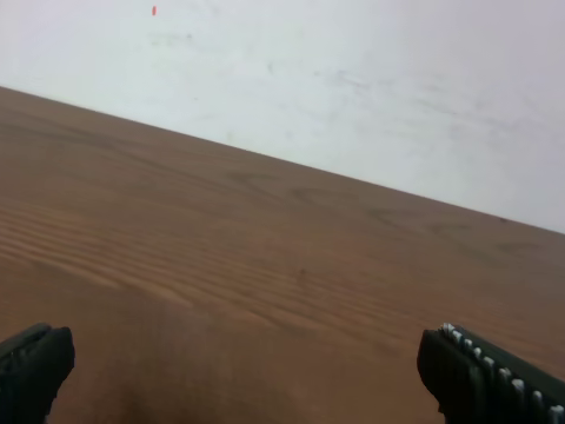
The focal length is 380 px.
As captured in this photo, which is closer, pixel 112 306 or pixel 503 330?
pixel 112 306

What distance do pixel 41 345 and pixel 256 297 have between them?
0.273 metres

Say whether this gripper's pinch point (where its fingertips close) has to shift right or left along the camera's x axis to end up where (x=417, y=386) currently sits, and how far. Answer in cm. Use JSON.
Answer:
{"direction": "right", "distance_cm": 11.7}

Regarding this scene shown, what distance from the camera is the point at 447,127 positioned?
595 mm

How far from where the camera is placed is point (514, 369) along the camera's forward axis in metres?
0.076

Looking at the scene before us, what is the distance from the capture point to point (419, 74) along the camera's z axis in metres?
0.558

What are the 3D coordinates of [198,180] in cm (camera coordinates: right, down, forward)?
(-11.1, -4.1, 49.3)

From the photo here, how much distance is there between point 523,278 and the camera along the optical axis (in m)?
0.517

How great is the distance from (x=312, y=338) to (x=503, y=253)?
0.368 m

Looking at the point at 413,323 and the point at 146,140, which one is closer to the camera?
the point at 413,323

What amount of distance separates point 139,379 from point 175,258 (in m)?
0.129

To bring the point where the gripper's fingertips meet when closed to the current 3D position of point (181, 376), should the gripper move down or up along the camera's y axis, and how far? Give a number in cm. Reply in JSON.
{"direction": "down", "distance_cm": 8.1}

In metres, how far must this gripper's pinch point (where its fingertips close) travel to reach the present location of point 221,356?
0.208

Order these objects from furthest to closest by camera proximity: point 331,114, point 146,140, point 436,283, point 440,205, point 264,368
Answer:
point 440,205 → point 331,114 → point 146,140 → point 436,283 → point 264,368

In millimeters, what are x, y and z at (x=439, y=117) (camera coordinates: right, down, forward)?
(231, -140, 587)

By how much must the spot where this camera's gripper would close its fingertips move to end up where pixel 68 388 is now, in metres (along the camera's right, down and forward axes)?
(-0.127, 0.079, 0.137)

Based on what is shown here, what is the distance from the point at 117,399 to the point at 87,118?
457 millimetres

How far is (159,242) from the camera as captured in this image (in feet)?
1.220

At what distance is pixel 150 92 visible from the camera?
0.568 m

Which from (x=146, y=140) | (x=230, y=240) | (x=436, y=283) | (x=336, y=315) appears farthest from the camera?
(x=146, y=140)

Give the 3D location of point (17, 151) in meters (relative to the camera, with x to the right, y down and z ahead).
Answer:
(-0.321, -0.073, 0.432)

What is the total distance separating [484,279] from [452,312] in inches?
4.12

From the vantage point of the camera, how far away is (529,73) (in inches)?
21.96

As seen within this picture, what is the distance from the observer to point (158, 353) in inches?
10.67

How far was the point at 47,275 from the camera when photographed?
0.297 m

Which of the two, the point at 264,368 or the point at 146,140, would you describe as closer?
the point at 264,368

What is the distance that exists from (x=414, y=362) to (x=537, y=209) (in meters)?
0.463
